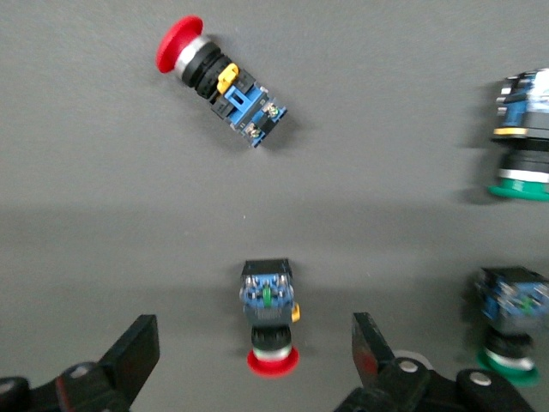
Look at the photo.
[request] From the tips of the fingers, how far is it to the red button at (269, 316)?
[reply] The red button at (269, 316) is 0.063 m away.
